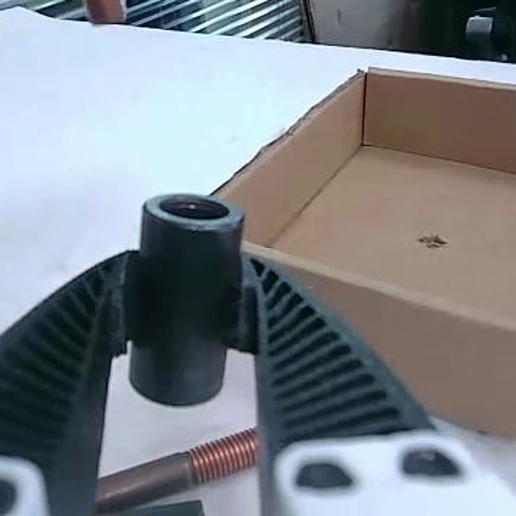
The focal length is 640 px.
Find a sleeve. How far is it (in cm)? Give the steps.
Position in the image: (187, 244)
Edge pixels: (177, 406), (187, 194)
Size in pixels = √((187 - 177)² + (406 - 194)²) = 212 px
Actual size ≈ 3.9 cm
Depth = focal length · actual size / size in pixels = 640 · 3.9 / 212 = 11.8 cm
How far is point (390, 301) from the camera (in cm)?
18.3
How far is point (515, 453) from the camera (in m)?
0.18
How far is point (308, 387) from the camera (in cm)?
9.1
